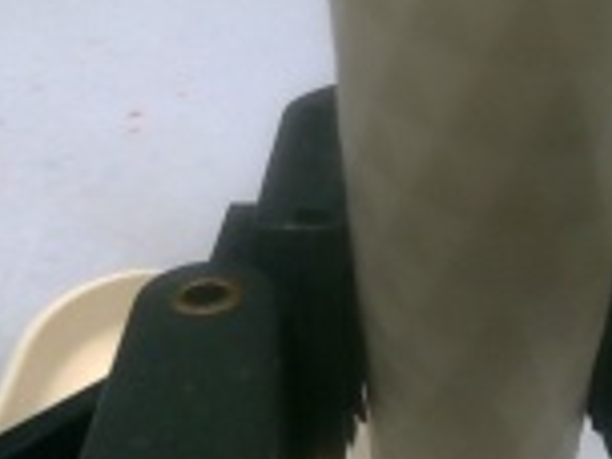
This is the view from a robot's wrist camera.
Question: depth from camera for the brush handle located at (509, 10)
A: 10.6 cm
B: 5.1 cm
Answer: B

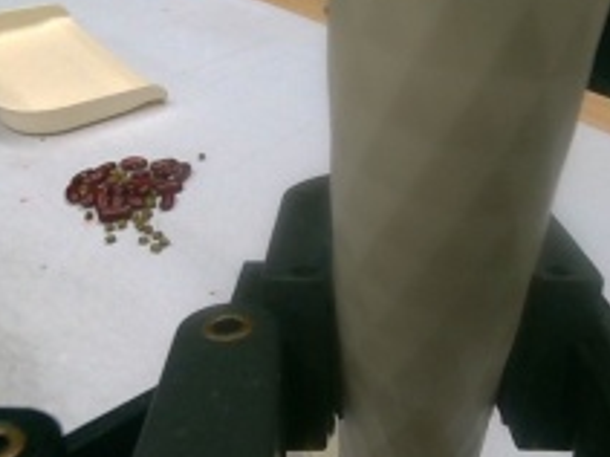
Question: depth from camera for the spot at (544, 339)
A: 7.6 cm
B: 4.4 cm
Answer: A

